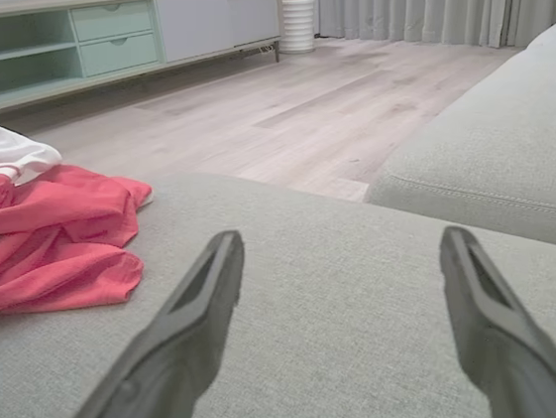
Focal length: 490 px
Q: Give an estimate of the distance between point column 375, row 112 and point column 41, row 80. I need it in centimetres.
A: Close to 146 centimeters.
Q: Which of point column 277, row 306 and point column 251, row 32 is at the greater distance from the camera?
A: I'd go with point column 251, row 32.
Q: what is distance of point column 375, row 112 to the camera
I need it in centimetres.
A: About 206 centimeters.
Q: Say which is nearer to the lens: point column 41, row 80 or point column 217, row 177.
A: Point column 217, row 177 is closest.
Q: In terms of distance to the camera, which is greater: point column 331, row 141 or point column 464, row 115?
A: It would be point column 331, row 141.
Q: Can you estimate how far point column 331, row 141 is from point column 217, row 177 in centimetres?
A: Around 120 centimeters, point to point.
